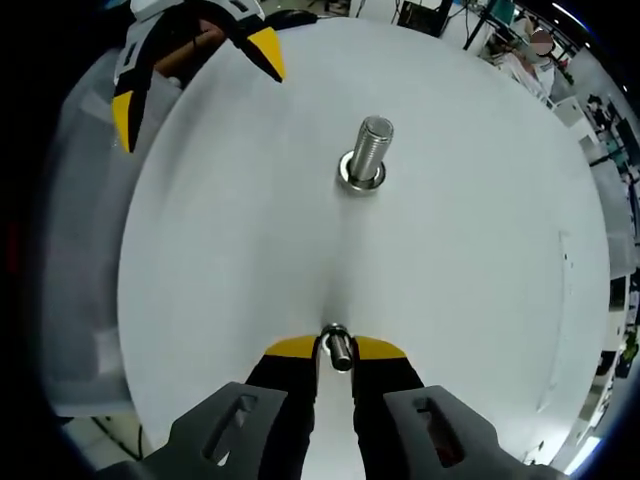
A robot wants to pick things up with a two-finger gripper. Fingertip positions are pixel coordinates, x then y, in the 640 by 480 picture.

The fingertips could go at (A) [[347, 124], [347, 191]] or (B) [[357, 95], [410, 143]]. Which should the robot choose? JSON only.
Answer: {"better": "A", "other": "misses"}

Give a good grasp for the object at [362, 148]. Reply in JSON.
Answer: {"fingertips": [[338, 148], [396, 168]]}

